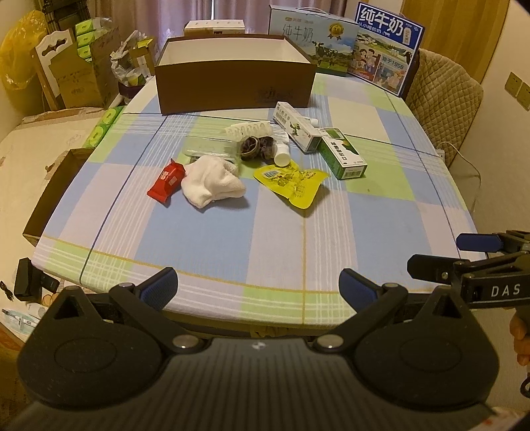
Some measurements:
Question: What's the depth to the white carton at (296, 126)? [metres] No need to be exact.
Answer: 0.45

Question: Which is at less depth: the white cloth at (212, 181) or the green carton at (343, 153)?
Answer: white cloth

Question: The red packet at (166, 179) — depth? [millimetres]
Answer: 338

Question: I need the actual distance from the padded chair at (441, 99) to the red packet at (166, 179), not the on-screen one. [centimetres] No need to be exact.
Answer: 104

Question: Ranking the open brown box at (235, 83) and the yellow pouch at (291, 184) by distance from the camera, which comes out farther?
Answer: open brown box

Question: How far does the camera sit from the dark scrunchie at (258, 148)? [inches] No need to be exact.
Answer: 15

